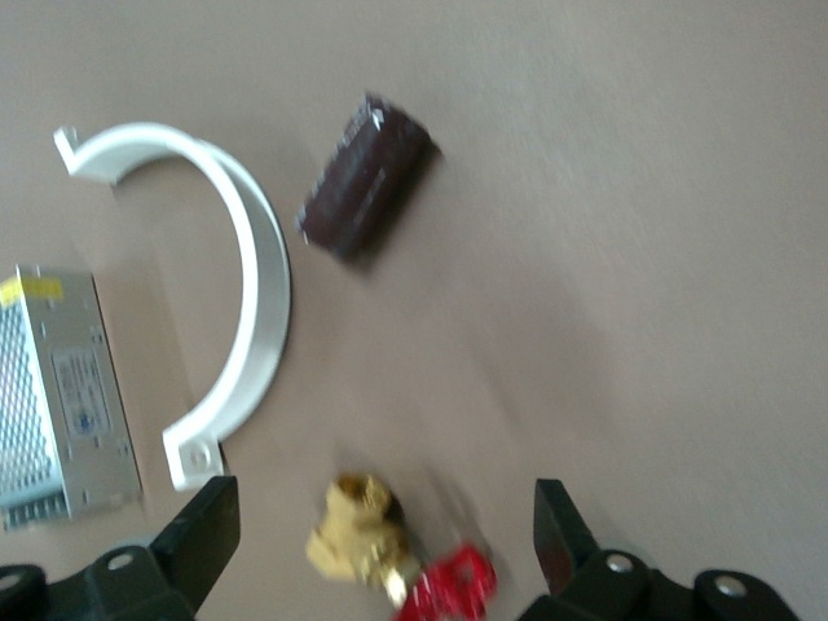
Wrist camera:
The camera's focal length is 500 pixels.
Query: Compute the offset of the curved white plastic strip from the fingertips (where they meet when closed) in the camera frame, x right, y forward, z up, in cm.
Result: -14.2, 9.0, 14.7
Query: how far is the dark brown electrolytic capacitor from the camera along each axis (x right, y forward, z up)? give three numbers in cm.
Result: -1.3, 19.0, 6.6
